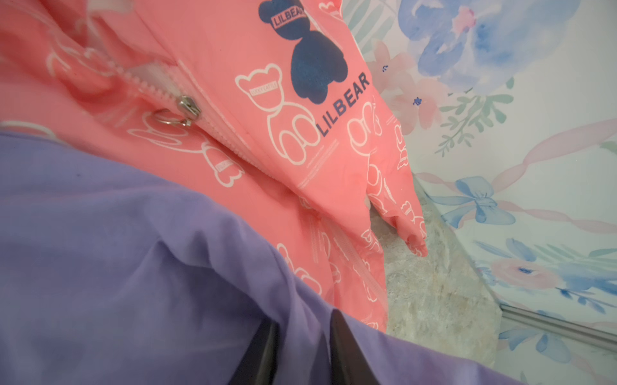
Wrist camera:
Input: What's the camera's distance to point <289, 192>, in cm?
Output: About 18.1 centimetres.
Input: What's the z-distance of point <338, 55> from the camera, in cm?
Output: Depth: 16.0 centimetres.
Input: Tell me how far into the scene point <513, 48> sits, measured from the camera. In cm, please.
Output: That's 22.7 centimetres.
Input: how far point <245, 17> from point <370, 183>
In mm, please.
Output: About 187 millimetres.
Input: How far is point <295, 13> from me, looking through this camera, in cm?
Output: About 14.4 centimetres.
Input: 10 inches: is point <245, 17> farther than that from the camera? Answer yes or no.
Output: No
